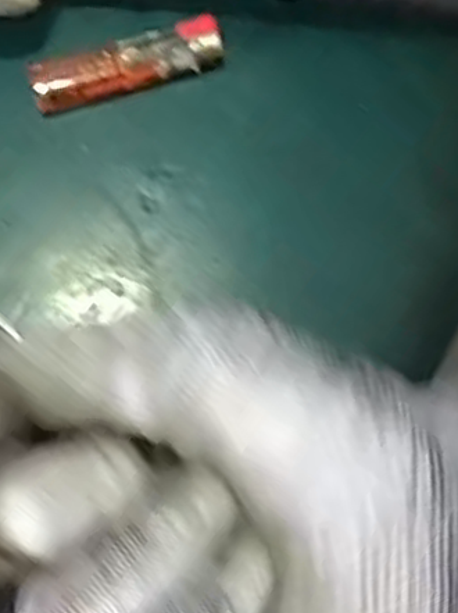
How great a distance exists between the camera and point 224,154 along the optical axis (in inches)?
15.68

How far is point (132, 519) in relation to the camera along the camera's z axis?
18.6 cm

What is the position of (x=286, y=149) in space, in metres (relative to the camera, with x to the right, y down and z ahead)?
(0.025, -0.069, 0.398)

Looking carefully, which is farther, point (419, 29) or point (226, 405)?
point (419, 29)

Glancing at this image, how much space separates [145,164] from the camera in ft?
1.31

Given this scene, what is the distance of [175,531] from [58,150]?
0.24 m

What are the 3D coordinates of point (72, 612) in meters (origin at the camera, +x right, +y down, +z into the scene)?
(-0.030, 0.058, 0.180)

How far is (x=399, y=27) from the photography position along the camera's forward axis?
0.40 m

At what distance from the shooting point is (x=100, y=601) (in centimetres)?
18.1

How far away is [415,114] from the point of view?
15.71 inches

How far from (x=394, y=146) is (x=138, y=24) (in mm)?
131

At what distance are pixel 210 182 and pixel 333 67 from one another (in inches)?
2.94

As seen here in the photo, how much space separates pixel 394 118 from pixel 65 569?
0.905ft

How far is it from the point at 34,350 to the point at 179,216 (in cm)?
20.8

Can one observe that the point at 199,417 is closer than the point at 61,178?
Yes

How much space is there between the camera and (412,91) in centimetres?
39.9

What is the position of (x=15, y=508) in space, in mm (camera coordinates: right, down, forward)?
(-41, 39, 181)

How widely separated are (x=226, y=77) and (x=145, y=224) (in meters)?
0.08

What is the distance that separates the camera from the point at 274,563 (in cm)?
20.0

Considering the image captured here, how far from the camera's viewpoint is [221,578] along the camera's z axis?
0.19 m

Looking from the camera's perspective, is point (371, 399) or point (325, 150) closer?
point (371, 399)
